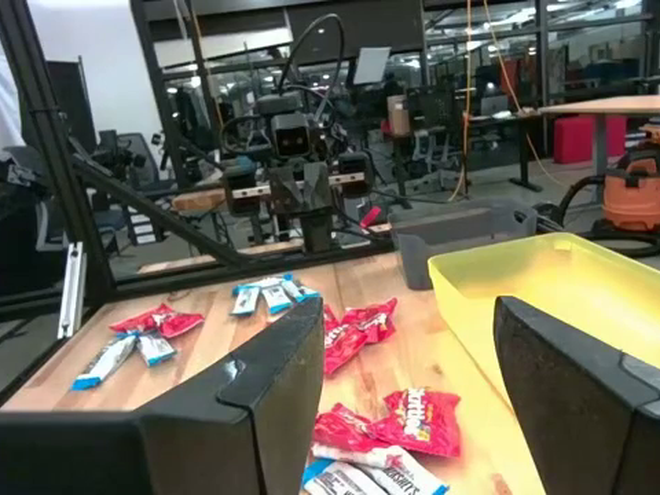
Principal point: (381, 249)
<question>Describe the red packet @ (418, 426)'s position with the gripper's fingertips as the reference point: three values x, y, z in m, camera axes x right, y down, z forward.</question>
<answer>0.019, 0.117, 0.225</answer>
